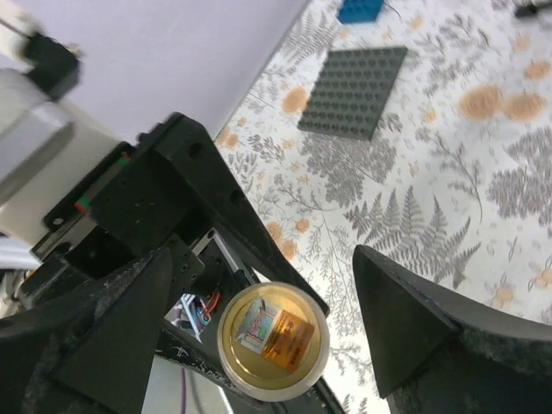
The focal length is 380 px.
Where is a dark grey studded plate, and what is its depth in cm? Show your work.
Pixel: (351, 91)
Edges: (333, 134), (369, 49)
Size in the image = √((369 − 333)² + (134 − 49)²) = 92 px
Real size ≈ 12.7 cm
Distance from the camera = focal length × real size / size in the image = 380 × 12.7 / 92 = 52.5 cm
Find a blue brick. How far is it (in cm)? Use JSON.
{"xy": [359, 10], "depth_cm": 54.0}
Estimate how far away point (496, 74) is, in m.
0.394
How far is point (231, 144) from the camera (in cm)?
68.3
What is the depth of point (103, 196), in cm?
15.7
